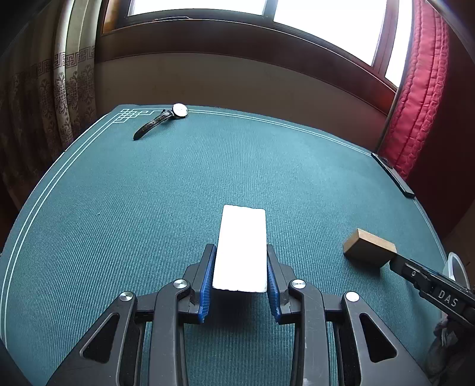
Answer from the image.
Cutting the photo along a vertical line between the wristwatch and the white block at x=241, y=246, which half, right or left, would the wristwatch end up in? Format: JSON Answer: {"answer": "left"}
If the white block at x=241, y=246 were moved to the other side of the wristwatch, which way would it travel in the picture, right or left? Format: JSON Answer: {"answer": "left"}
